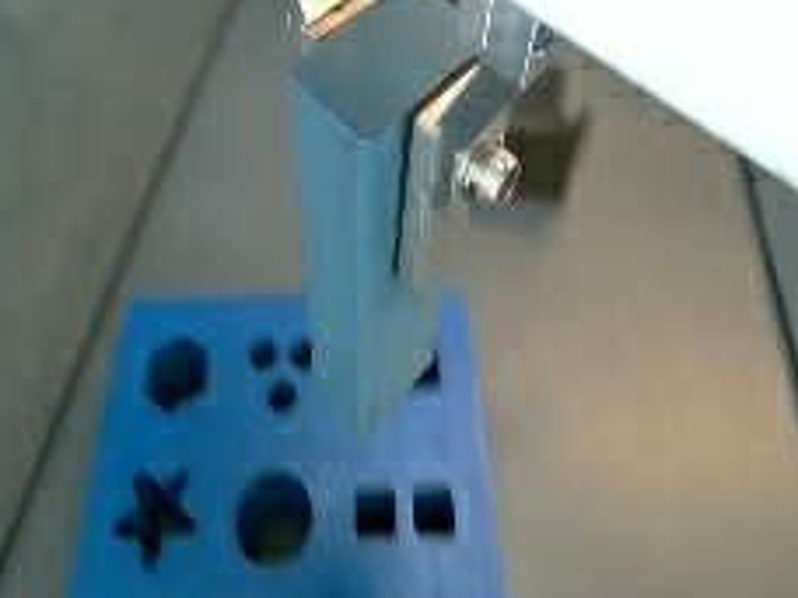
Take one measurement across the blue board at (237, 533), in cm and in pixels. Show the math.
Real size ≈ 22.4 cm
Edge pixels: (82, 533), (495, 533)
Apparent size = 495 - 82 = 413 px
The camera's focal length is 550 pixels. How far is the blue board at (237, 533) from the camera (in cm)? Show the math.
Depth = focal length × real size / apparent size = 550 × 22.4 / 413 = 29.8 cm
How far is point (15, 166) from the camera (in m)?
0.395
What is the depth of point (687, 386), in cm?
39.4
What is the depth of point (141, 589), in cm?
28.4
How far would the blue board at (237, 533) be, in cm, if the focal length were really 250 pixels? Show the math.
Depth = focal length × real size / apparent size = 250 × 22.4 / 413 = 13.6 cm
